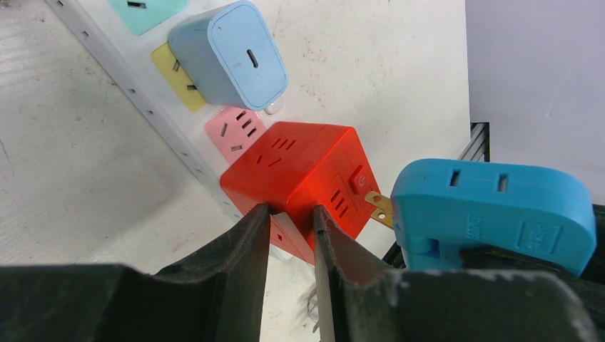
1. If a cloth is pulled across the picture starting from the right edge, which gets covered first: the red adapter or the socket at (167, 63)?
the red adapter
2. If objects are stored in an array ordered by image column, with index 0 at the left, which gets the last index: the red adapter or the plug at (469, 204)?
the plug
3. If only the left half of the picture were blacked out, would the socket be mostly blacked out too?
yes
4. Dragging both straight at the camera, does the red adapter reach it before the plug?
no
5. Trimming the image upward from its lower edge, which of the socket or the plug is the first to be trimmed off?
the plug
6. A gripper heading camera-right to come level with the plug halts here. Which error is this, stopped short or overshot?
stopped short
